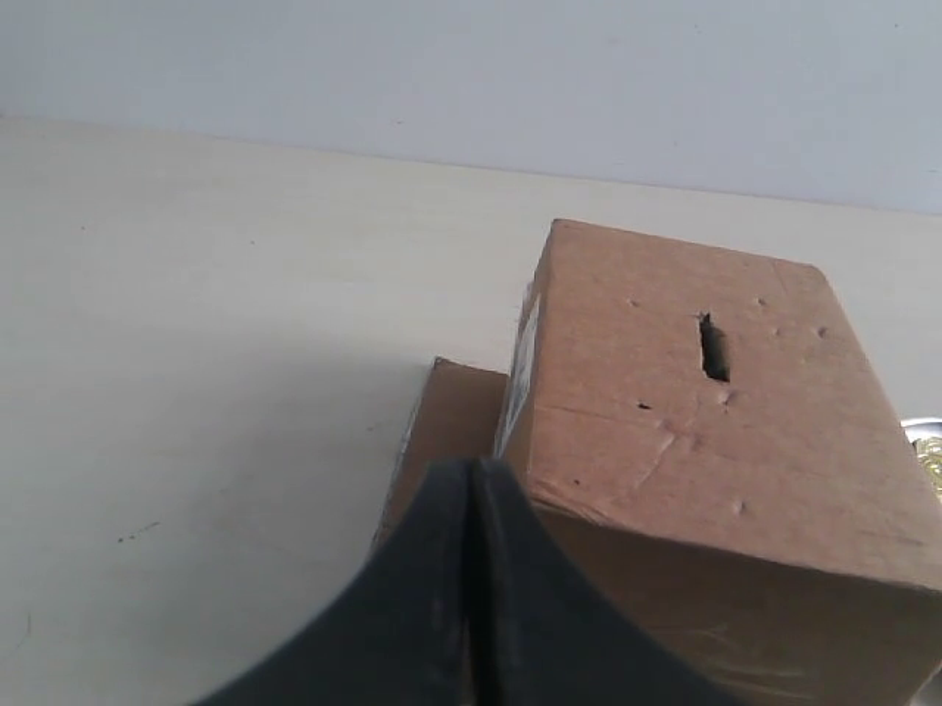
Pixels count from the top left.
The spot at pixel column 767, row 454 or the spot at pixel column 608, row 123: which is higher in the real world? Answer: The spot at pixel column 767, row 454
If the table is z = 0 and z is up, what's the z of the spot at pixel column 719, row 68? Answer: Approximately 113 mm
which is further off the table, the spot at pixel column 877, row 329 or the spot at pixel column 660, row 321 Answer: The spot at pixel column 660, row 321
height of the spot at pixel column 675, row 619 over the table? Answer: Approximately 74 mm
